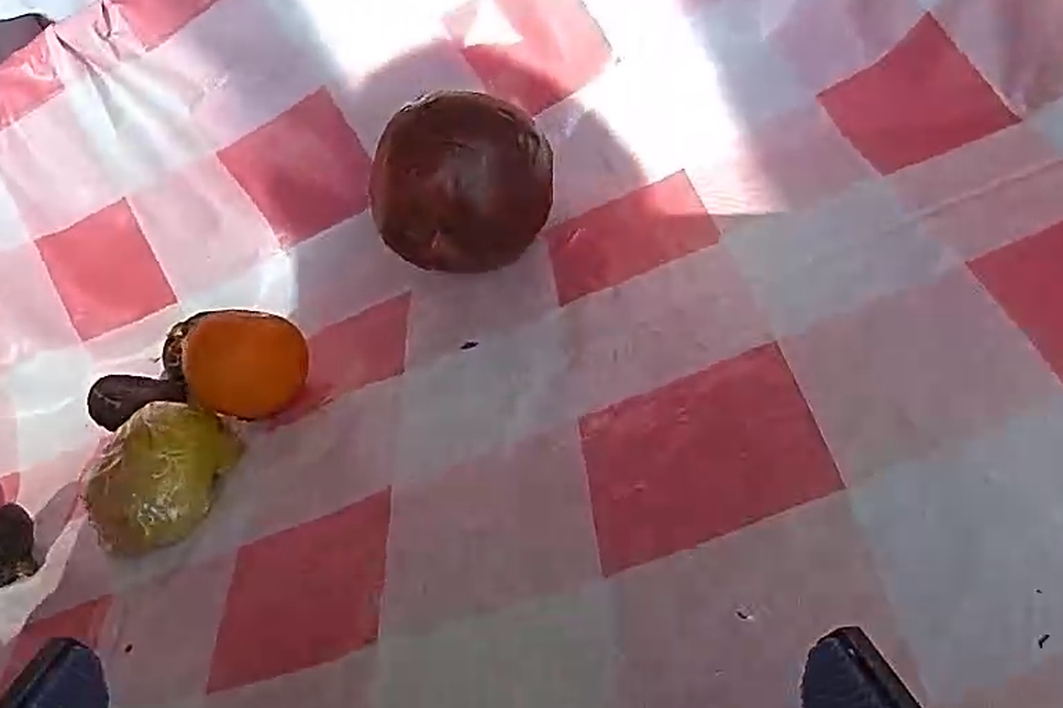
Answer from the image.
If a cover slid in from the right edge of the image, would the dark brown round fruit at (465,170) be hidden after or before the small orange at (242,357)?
Before.
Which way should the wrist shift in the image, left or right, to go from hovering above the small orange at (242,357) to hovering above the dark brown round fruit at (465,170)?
Right.
